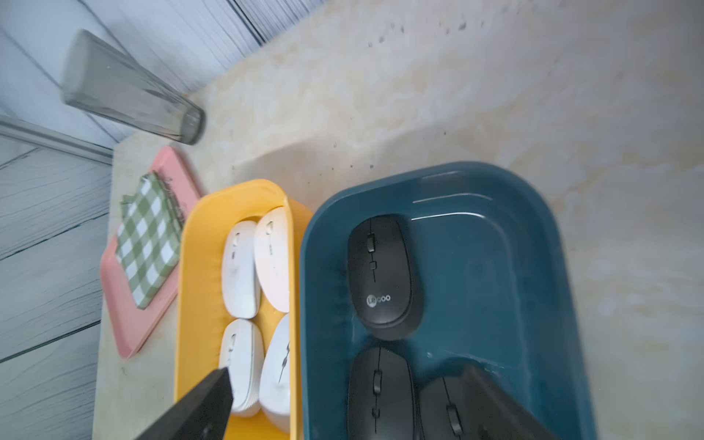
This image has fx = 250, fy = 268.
Q1. Hey, is the black mouse at (382, 274) within 0.06 m of your fingertips right now? (Y/N)
A1. N.

Q2. Let me know the depth of the yellow box at (245, 200). Give it in m.
A2. 0.256

Q3. Is the blue storage box at (482, 239) within a radius of 0.2 m around the gripper fingertips? (Y/N)
A3. Y.

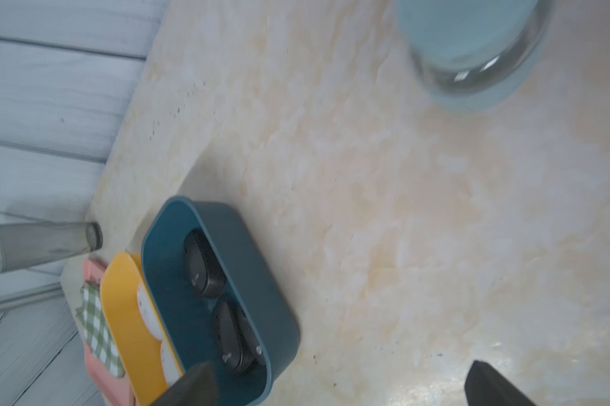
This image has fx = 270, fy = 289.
Q4. Hey, is the black mouse at (207, 276) within 0.6 m of your fingertips right now? (Y/N)
A4. Y.

Q5. Let me know the depth of the blue storage box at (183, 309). Give it in m.
A5. 0.363

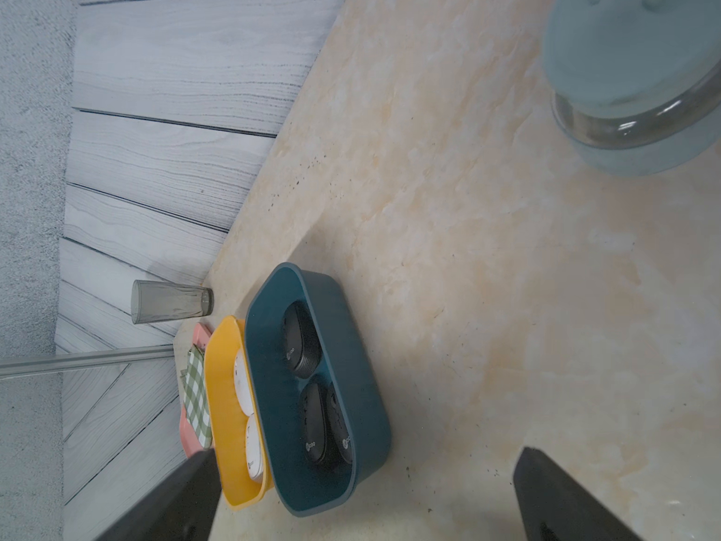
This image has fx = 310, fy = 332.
Q6. Hey, is the black mouse at (302, 353) within 0.63 m of your fingertips right now? (Y/N)
A6. Y.

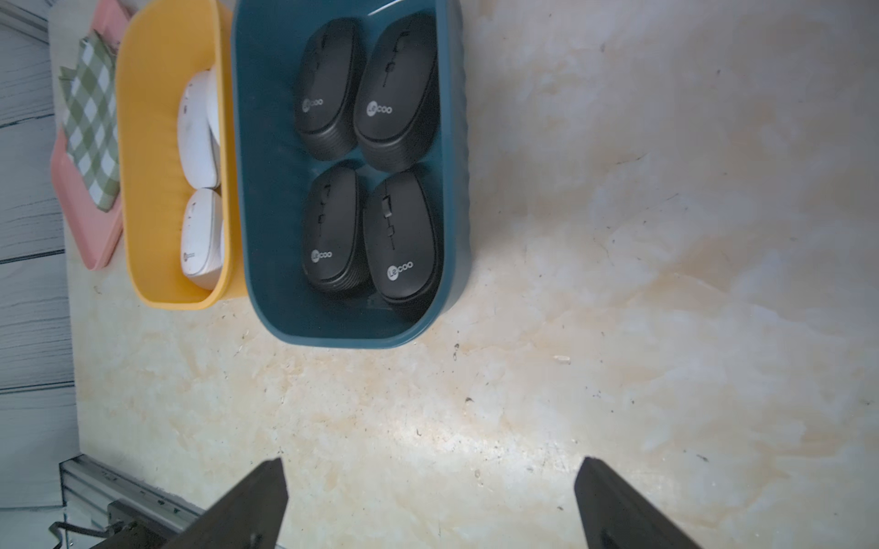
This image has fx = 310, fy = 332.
Q7. Hey, is the yellow box at (178, 35) within 0.7 m of your fingertips right now? (Y/N)
A7. Y.

